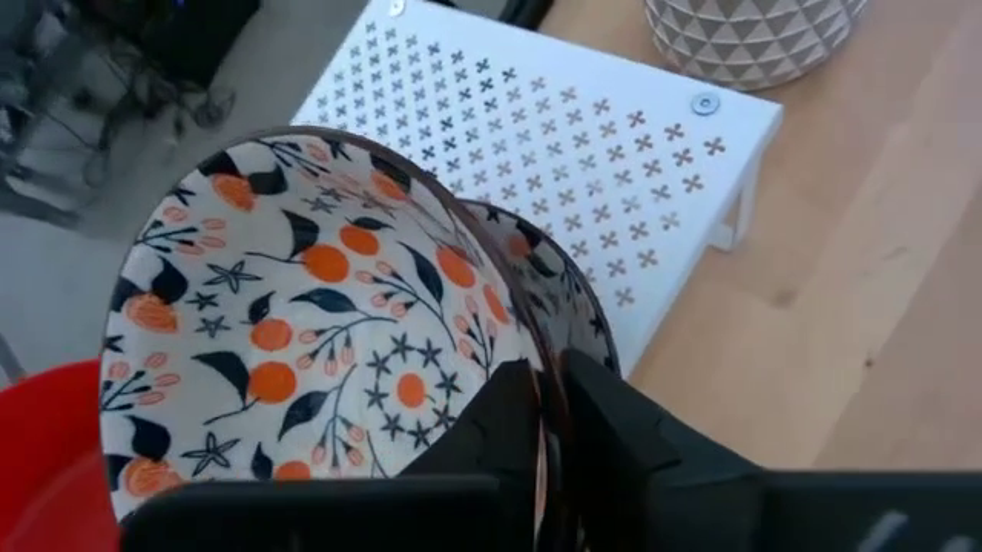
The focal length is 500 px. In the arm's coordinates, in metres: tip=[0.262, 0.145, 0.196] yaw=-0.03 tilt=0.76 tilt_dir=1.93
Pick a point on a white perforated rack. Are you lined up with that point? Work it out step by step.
White perforated rack: at (568, 138)
Going straight down, the gripper lands at: (631, 423)
Error right in the picture ≈ -0.002 m
Error up in the picture ≈ 0.103 m
Picture right, in the arm's axes = (cos(yaw), sin(yaw)) = (cos(-0.03), sin(-0.03)) = (1.000, -0.030)
Picture up, in the arm's axes = (-sin(yaw), cos(yaw)) = (0.030, 1.000)
Move = error right · picture right + error up · picture up = -0.002 · (1.000, -0.030) + 0.103 · (0.030, 1.000) = (0.001, 0.103) m
Goal = tip + move = (0.262, 0.145) + (0.001, 0.103) = (0.263, 0.248) m
Distance to move = √(0.001² + 0.103²) = 0.103 m
Lined up (within 0.02 m)? 0.103 ≥ 0.02, so no
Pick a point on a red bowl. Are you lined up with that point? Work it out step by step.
Red bowl: at (48, 459)
Going straight down, the gripper lands at: (631, 423)
Error right in the picture ≈ -0.208 m
Error up in the picture ≈ -0.020 m
Picture right, in the arm's axes = (cos(yaw), sin(yaw)) = (cos(-0.03), sin(-0.03)) = (1.000, -0.030)
Picture up, in the arm's axes = (-sin(yaw), cos(yaw)) = (0.030, 1.000)
Move = error right · picture right + error up · picture up = -0.208 · (1.000, -0.030) + (-0.020) · (0.030, 1.000) = (-0.209, -0.014) m
Goal = tip + move = (0.262, 0.145) + (-0.209, -0.014) = (0.053, 0.131) m
Distance to move = √((-0.209)² + (-0.014)²) = 0.209 m
Lined up (within 0.02 m)? 0.209 ≥ 0.02, so no
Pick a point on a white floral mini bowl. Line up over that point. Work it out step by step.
White floral mini bowl: at (307, 321)
Going straight down, the gripper lands at: (631, 423)
Error right in the picture ≈ -0.080 m
Error up in the picture ≈ 0.022 m
Picture right, in the arm's axes = (cos(yaw), sin(yaw)) = (cos(-0.03), sin(-0.03)) = (1.000, -0.030)
Picture up, in the arm's axes = (-sin(yaw), cos(yaw)) = (0.030, 1.000)
Move = error right · picture right + error up · picture up = -0.080 · (1.000, -0.030) + 0.022 · (0.030, 1.000) = (-0.079, 0.024) m
Goal = tip + move = (0.262, 0.145) + (-0.079, 0.024) = (0.183, 0.169) m
Distance to move = √((-0.079)² + 0.024²) = 0.083 m
Lined up to begin with (within 0.02 m)? 0.083 ≥ 0.02, so no
